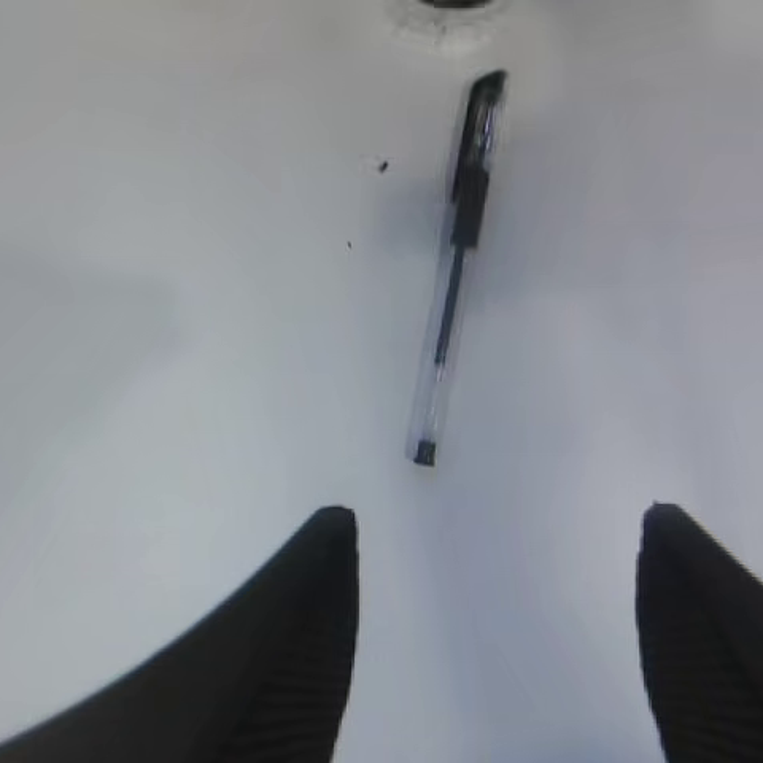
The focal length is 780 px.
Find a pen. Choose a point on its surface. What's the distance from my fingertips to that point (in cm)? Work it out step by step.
Where the fingertips would meet: at (500, 562), depth ≈ 12.0 cm
Pen: at (472, 170), depth ≈ 29.7 cm
Forward = object depth - fingertip depth = 29.7 - 12.0 = 17.7 cm
Right of the fingertips ≈ -0.7 cm
Down from the fingertips ≈ -10.2 cm
Straight-line distance = sqrt(forward^2 + right^2 + down^2) = sqrt(17.7^2 + (-0.7)^2 + (-10.2)^2) = 20.4 cm
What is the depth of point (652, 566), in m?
0.11
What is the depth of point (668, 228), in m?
0.32
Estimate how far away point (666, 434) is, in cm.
31.6
